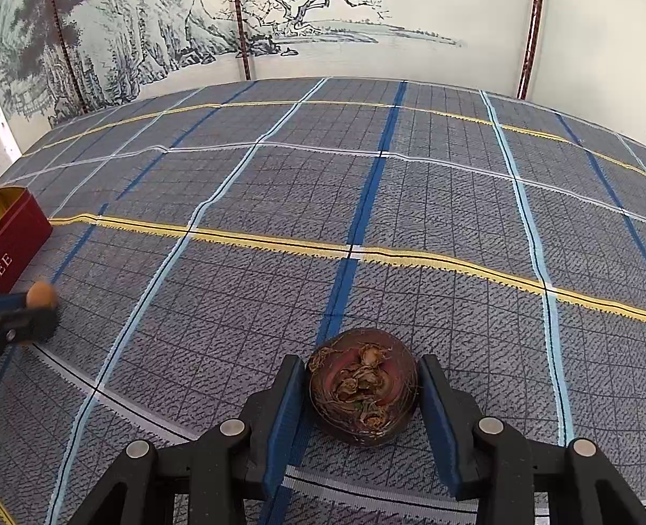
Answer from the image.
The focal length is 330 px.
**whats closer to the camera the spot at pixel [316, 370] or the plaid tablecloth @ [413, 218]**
the spot at pixel [316, 370]

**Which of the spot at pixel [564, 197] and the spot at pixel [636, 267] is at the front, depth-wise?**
the spot at pixel [636, 267]

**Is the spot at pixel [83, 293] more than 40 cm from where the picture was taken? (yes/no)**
no

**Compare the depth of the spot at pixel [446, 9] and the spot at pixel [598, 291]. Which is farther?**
the spot at pixel [446, 9]

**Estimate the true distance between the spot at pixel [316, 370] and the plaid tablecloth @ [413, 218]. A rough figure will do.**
about 11 cm

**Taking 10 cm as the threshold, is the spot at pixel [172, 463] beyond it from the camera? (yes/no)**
no

